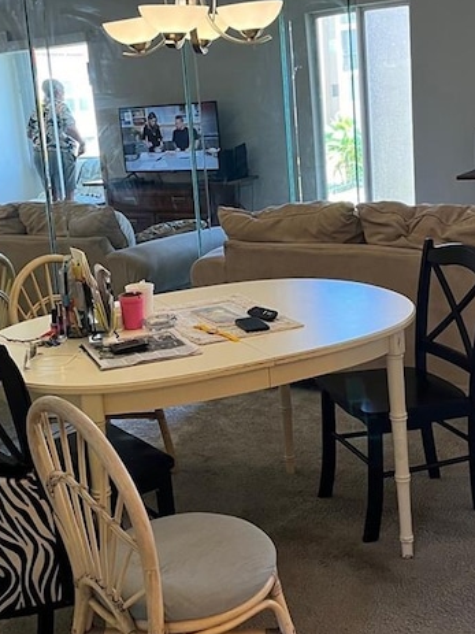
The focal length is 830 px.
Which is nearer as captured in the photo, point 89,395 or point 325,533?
point 89,395

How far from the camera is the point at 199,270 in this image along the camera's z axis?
3.89 meters

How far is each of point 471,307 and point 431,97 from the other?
3.48 meters

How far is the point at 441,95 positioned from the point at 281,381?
4775mm

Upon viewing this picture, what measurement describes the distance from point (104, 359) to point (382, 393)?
89cm

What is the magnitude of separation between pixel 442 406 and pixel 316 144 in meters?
4.25

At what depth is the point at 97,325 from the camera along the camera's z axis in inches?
94.3

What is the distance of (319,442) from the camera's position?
3266 millimetres

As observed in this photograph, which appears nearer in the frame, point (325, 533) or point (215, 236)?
point (325, 533)

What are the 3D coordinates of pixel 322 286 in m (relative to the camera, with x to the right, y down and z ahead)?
(0.29, -0.10, 2.82)

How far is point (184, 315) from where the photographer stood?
2550mm

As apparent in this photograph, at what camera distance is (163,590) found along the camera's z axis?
165 cm

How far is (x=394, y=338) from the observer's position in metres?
2.33

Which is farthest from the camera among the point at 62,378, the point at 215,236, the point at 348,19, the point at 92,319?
the point at 348,19

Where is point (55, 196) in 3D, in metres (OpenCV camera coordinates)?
(-0.90, -0.60, 4.04)

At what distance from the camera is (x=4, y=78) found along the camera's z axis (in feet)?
12.5

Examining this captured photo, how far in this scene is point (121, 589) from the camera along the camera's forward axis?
1637mm

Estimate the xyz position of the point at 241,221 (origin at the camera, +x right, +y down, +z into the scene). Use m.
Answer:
(0.02, -0.43, 3.71)

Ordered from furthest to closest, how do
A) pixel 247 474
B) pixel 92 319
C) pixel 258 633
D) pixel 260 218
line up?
pixel 260 218 > pixel 247 474 > pixel 92 319 > pixel 258 633

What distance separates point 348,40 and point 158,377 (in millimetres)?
5279

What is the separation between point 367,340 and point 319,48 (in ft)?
15.7

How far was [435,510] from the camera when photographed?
271 cm

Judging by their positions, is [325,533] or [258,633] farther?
[325,533]
